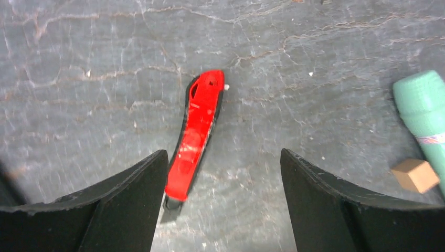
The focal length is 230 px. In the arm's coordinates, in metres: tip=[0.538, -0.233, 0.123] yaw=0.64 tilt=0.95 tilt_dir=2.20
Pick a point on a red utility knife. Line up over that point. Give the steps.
Red utility knife: pixel (197, 134)
Going straight down, the gripper lands at: (222, 149)
Offset right in the image ≈ -0.026 m
Offset up in the image ≈ 0.017 m
Image right, in the arm's axes = (cos(yaw), sin(yaw)) = (cos(0.64), sin(0.64)) = (0.802, 0.597)
Image up, in the arm's axes = (-sin(yaw), cos(yaw)) = (-0.597, 0.802)
Move = offset right × image right + offset up × image up = -0.026 × (0.802, 0.597) + 0.017 × (-0.597, 0.802) = (-0.031, -0.002) m
Goal = tip + move = (0.538, -0.233) + (-0.031, -0.002) = (0.507, -0.235) m
Length of the move = √((-0.031)² + (-0.002)²) = 0.031 m
Lined up before the move (within 0.02 m)? 0.031 ≥ 0.02, so no
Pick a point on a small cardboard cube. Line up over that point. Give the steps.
Small cardboard cube: pixel (415, 174)
Going straight down, the gripper lands at: (222, 149)
Offset right in the image ≈ 0.198 m
Offset up in the image ≈ -0.027 m
Image right, in the arm's axes = (cos(yaw), sin(yaw)) = (cos(0.64), sin(0.64)) = (0.802, 0.597)
Image up, in the arm's axes = (-sin(yaw), cos(yaw)) = (-0.597, 0.802)
Move = offset right × image right + offset up × image up = 0.198 × (0.802, 0.597) + (-0.027) × (-0.597, 0.802) = (0.175, 0.097) m
Goal = tip + move = (0.538, -0.233) + (0.175, 0.097) = (0.713, -0.136) m
Length of the move = √(0.175² + 0.097²) = 0.200 m
Lined up before the move (within 0.02 m)? 0.200 ≥ 0.02, so no
